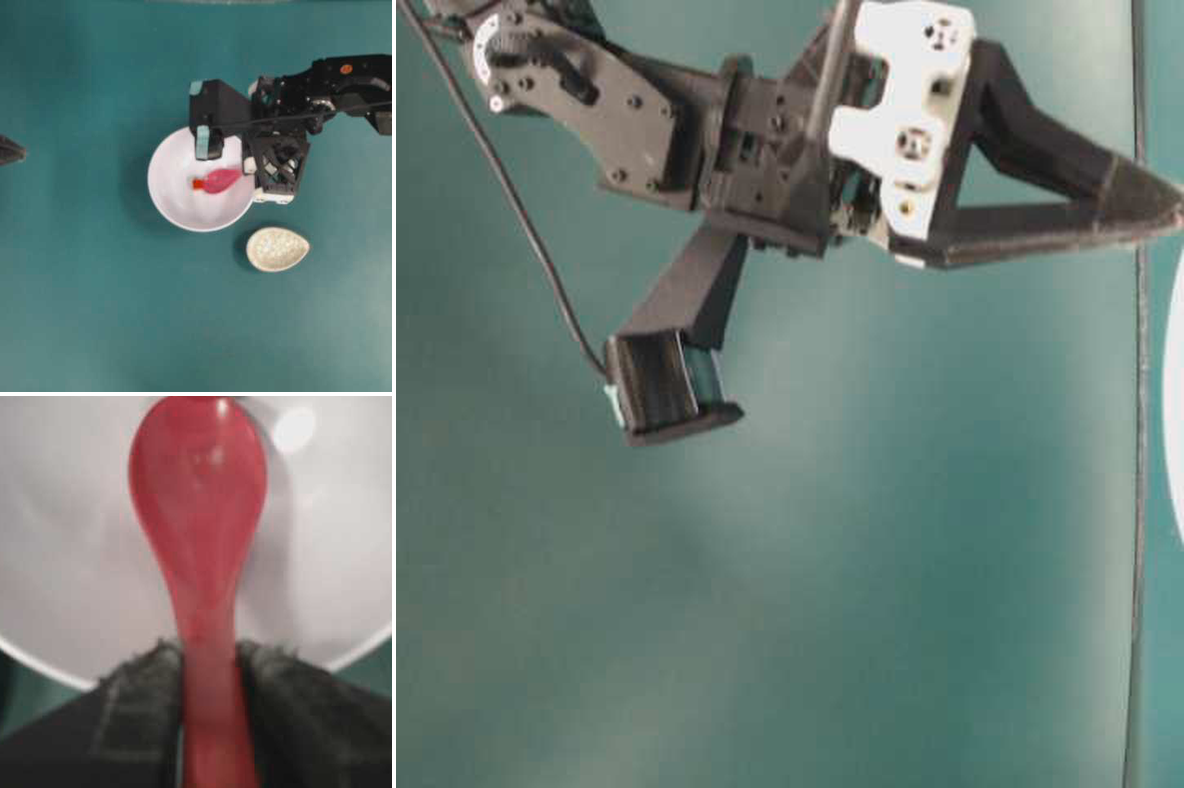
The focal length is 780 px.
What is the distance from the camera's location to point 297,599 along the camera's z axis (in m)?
0.216

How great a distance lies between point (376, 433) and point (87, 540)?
0.087 metres

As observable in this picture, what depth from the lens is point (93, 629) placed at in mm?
212

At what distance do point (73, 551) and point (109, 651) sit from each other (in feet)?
0.115

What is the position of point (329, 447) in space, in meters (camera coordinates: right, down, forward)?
(0.038, -0.042, 0.230)

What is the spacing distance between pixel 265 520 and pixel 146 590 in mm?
42

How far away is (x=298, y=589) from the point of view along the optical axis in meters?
0.218

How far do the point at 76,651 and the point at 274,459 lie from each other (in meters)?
0.084

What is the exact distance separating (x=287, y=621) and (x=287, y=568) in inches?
0.76

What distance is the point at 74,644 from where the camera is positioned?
0.673 feet

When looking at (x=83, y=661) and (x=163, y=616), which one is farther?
(x=163, y=616)

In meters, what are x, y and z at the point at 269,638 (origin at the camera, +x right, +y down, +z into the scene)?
(0.019, 0.012, 0.209)

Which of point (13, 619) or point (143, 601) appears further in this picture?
point (143, 601)

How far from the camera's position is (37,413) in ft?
0.751

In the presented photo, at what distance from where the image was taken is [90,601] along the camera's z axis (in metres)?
0.218

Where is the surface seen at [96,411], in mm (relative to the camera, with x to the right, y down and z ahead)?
(-30, -54, 236)

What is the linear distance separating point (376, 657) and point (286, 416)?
8.6cm

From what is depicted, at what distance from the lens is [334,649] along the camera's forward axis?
19.6 centimetres

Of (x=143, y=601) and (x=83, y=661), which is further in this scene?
(x=143, y=601)

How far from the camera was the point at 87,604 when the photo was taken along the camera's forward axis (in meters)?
0.217

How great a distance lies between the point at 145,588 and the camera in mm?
227
